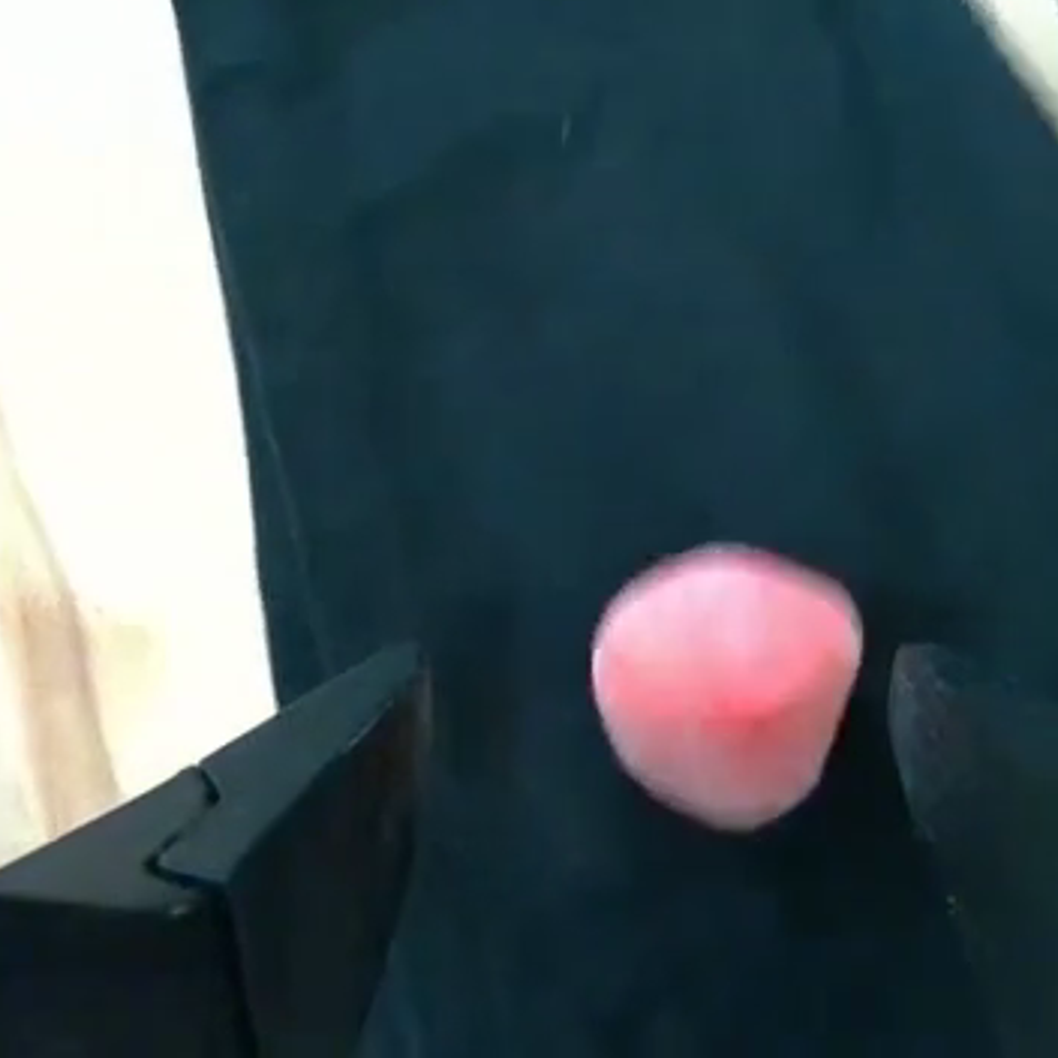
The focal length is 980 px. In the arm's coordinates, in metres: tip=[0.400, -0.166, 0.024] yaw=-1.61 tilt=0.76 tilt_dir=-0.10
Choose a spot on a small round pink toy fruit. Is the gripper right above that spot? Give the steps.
Small round pink toy fruit: pixel (722, 683)
Going straight down, the gripper lands at: (670, 716)
Gap right in the picture ≈ 0.007 m
Gap up in the picture ≈ 0.003 m
Picture right, in the arm's axes = (cos(yaw), sin(yaw)) = (cos(-1.61), sin(-1.61)) = (-0.039, -0.999)
Picture up, in the arm's axes = (-sin(yaw), cos(yaw)) = (0.999, -0.039)
Move = gap right · picture right + gap up · picture up = 0.007 · (-0.039, -0.999) + 0.003 · (0.999, -0.039) = (0.003, -0.007) m
Goal = tip + move = (0.400, -0.166) + (0.003, -0.007) = (0.403, -0.173) m
Distance to move = √(0.003² + (-0.007)²) = 0.008 m
Lined up (within 0.02 m)? 0.008 < 0.02, so yes
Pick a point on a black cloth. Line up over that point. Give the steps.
Black cloth: pixel (524, 278)
Going straight down, the gripper lands at: (670, 716)
Gap right in the picture ≈ -0.019 m
Gap up in the picture ≈ 0.080 m
Picture right, in the arm's axes = (cos(yaw), sin(yaw)) = (cos(-1.61), sin(-1.61)) = (-0.039, -0.999)
Picture up, in the arm's axes = (-sin(yaw), cos(yaw)) = (0.999, -0.039)
Move = gap right · picture right + gap up · picture up = -0.019 · (-0.039, -0.999) + 0.080 · (0.999, -0.039) = (0.081, 0.016) m
Goal = tip + move = (0.400, -0.166) + (0.081, 0.016) = (0.481, -0.150) m
Distance to move = √(0.081² + 0.016²) = 0.083 m
Lined up already (within 0.02 m)? 0.083 ≥ 0.02, so no
